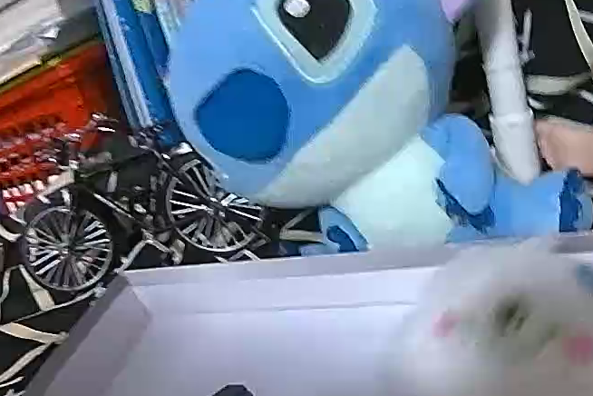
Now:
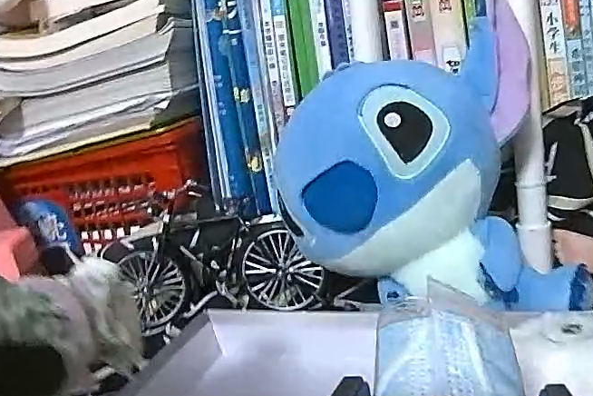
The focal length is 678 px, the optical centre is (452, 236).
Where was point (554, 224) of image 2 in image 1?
[537, 113]
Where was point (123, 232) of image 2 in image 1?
[42, 183]
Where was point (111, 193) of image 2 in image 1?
[21, 143]
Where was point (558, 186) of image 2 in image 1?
[538, 65]
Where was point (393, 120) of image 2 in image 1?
[300, 7]
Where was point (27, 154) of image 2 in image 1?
out of view
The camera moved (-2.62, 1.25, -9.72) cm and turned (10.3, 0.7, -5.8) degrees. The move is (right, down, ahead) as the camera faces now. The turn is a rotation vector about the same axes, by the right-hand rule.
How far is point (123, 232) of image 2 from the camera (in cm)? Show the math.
In image 1: (42, 183)
Lens distortion: too large to triangulate
Depth by eye ≈ 52.9 cm
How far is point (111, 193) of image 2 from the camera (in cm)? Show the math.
In image 1: (21, 143)
Lens distortion: too large to triangulate
Depth by eye ≈ 52.1 cm
